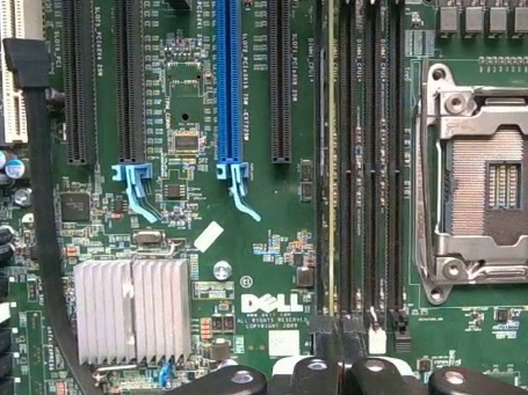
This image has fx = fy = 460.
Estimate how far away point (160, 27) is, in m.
0.191
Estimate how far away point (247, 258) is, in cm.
19.8
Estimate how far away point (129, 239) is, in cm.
19.6
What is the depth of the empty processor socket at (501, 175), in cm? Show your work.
Physical span ≈ 8.4 cm
Edge pixels: (501, 87), (503, 283)
Span in the image = √((503 − 501)² + (283 − 87)²) = 196 px
Distance from the camera = focal length × physical span / span in the image = 460 × 8.4 / 196 = 19.7 cm
